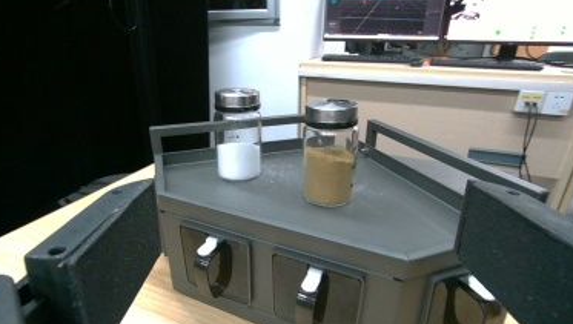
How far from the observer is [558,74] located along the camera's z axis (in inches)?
53.08

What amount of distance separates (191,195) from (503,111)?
1.491 m

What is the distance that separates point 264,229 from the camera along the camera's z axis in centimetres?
25.3

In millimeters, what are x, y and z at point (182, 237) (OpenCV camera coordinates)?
(-95, 69, 300)

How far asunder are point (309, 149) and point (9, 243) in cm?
36.7

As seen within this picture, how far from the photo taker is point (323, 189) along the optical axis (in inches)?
14.69

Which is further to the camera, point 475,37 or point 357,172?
point 475,37

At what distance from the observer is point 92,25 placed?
4.488 ft

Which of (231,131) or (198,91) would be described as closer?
(231,131)

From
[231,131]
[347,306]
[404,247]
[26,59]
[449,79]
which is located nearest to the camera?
[347,306]

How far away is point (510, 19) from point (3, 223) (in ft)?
7.600

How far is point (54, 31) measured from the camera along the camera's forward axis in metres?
1.230

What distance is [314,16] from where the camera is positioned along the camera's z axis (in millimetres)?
1850

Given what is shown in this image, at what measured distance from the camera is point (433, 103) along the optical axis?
154.8cm

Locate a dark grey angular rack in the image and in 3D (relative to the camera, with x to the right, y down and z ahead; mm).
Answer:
(383, 217), at (102, 59, 355)

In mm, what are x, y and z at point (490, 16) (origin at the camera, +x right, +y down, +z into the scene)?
(997, -712, 1664)

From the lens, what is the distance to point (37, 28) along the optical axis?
1.175 m

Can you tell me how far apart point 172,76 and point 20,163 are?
2.438 ft
